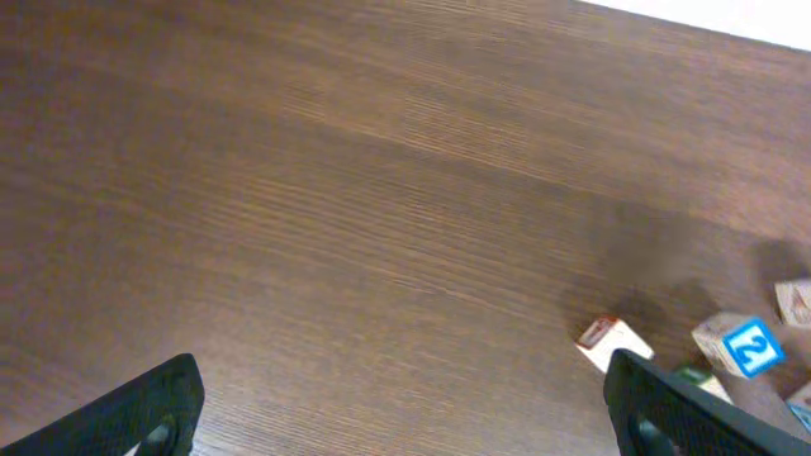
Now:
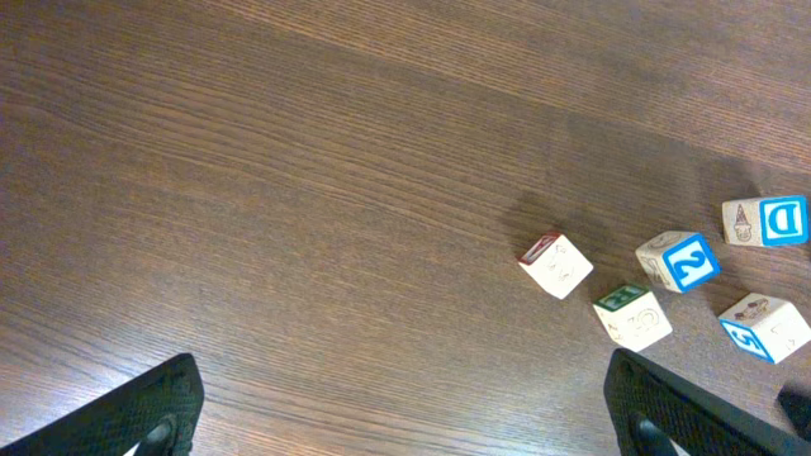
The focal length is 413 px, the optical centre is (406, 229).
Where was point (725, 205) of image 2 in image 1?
[779, 288]
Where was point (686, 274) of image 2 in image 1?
[749, 359]
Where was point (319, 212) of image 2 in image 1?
[383, 296]
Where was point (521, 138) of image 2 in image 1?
[572, 225]
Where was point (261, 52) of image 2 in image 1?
[331, 151]
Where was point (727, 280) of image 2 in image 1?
[792, 364]
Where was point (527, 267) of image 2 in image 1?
[587, 351]
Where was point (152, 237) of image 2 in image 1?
[226, 321]
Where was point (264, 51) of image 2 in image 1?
[333, 150]
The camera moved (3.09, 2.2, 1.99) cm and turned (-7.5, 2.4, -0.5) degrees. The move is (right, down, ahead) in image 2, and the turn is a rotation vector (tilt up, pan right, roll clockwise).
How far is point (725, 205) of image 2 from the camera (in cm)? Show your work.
In image 1: (779, 288)
Lens distortion: small
Corrected for the turn = (779, 288) rotated by (7.5, -2.4, 0.5) degrees = (745, 235)
Disparity in y = 235 - 205 = 30 px
Pixels from centre = 235 - 229 = 6 px
Depth = (focal length × move down - pixels from centre × move ahead) / disparity = (413 × 2.2 - 6 × 1.99) / 30 = (908.6 - 11.94) / 30 = 896.66 / 30 = 29.9 cm
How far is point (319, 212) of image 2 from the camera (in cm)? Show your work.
In image 1: (383, 296)
Lens distortion: small
Corrected for the turn = (383, 296) rotated by (7.5, -2.4, 0.5) degrees = (366, 241)
Disparity in x = 366 - 319 = 47 px
Pixels from centre = 366 - 406 = -40 px
Depth = (focal length × move right - pixels from centre × move ahead) / disparity = (413 × 3.09 - (-40) × 1.99) / 47 = (1276.17 - (-79.6)) / 47 = 1355.77 / 47 = 28.8 cm
